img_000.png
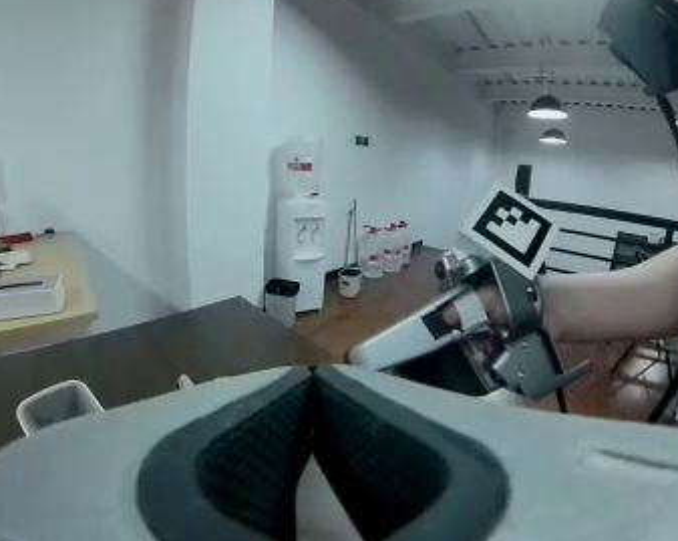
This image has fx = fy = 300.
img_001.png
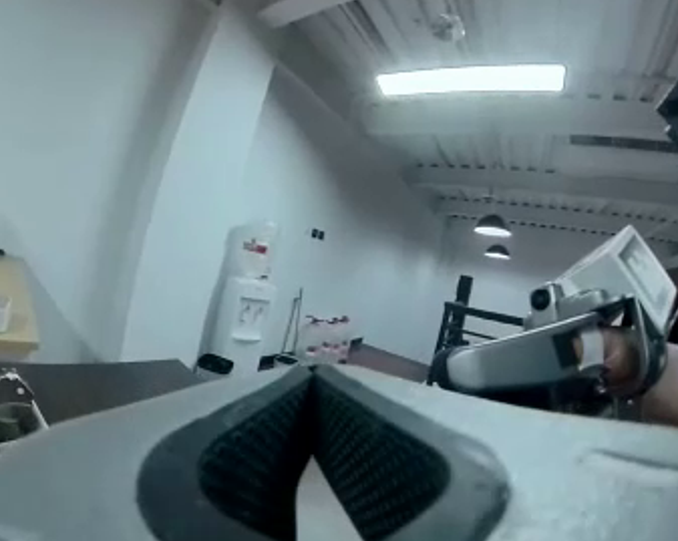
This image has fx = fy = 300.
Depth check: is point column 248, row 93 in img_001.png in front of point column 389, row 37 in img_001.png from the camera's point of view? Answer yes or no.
Yes.
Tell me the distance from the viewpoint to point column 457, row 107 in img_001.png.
278 centimetres.
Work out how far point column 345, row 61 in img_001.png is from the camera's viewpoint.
249 centimetres.
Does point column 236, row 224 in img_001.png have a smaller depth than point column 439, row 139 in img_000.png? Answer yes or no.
Yes.
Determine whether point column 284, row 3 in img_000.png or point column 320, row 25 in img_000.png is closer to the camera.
Point column 284, row 3 in img_000.png.
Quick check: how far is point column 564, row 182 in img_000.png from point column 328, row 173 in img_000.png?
444 centimetres.
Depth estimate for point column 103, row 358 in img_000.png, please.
48 centimetres.
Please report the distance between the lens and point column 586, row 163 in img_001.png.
262 centimetres.
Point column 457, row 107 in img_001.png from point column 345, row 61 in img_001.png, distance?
126 centimetres.
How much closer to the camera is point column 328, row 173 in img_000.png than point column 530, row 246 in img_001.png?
213 centimetres.
